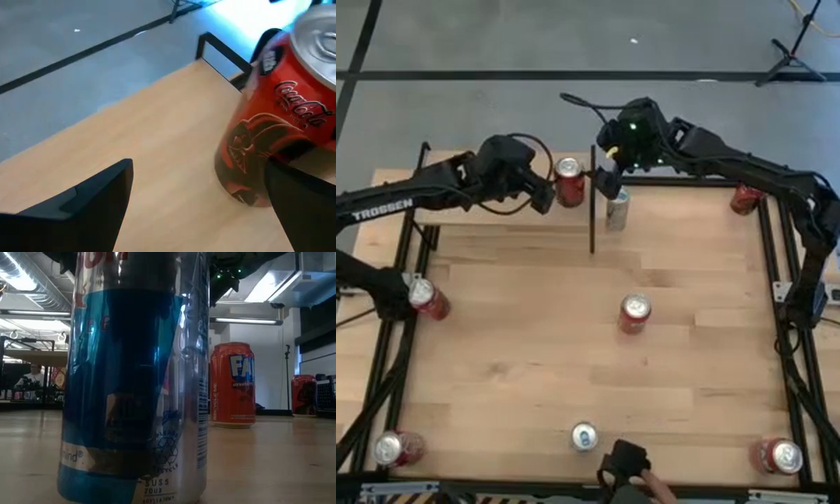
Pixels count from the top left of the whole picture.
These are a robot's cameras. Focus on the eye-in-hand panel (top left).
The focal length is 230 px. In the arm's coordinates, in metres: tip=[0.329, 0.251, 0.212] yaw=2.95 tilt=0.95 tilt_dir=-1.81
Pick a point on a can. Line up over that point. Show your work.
Can: at (302, 105)
Spot straight below the gripper: (184, 208)
Error right in the picture ≈ 0.037 m
Error up in the picture ≈ 0.012 m
Picture right, in the arm's axes = (cos(yaw), sin(yaw)) = (cos(2.95), sin(2.95)) = (-0.982, 0.190)
Picture up, in the arm's axes = (-sin(yaw), cos(yaw)) = (-0.190, -0.982)
Move = error right * picture right + error up * picture up = 0.037 * (-0.982, 0.190) + 0.012 * (-0.190, -0.982) = (-0.039, -0.005) m
New position = tip + move = (0.329, 0.251) + (-0.039, -0.005) = (0.290, 0.246) m
Length of the move = sqrt((-0.039)^2 + (-0.005)^2) = 0.039 m
Already lined up (within 0.02 m)? 0.039 >= 0.02, so no
